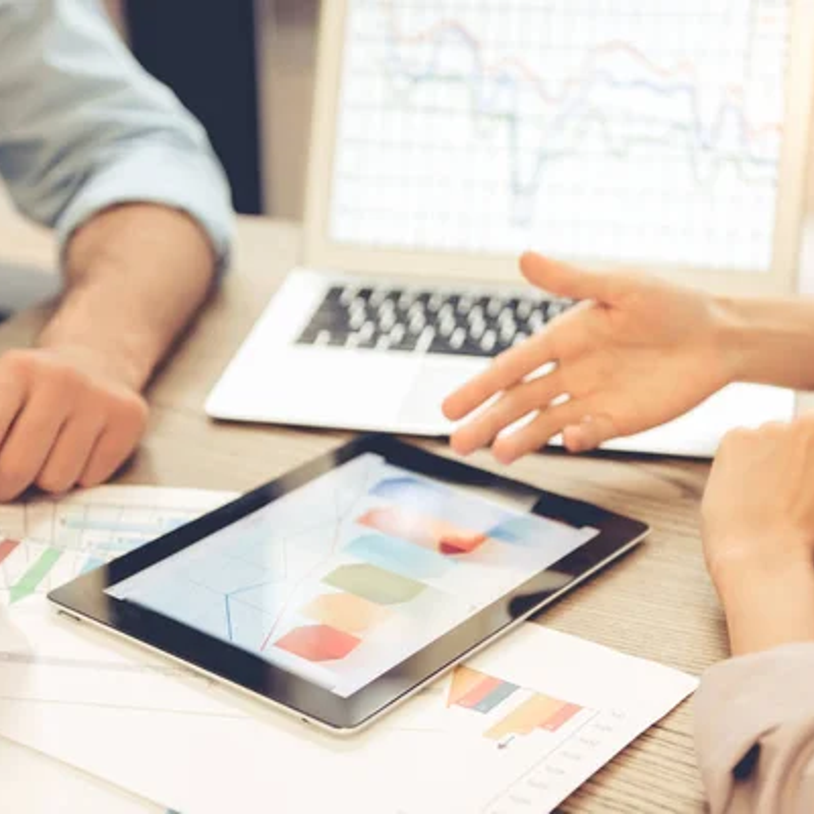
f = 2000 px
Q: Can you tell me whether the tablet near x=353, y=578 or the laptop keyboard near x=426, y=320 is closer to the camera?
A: The tablet
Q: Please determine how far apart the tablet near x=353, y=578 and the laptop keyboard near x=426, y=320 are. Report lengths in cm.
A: 32.0 centimetres
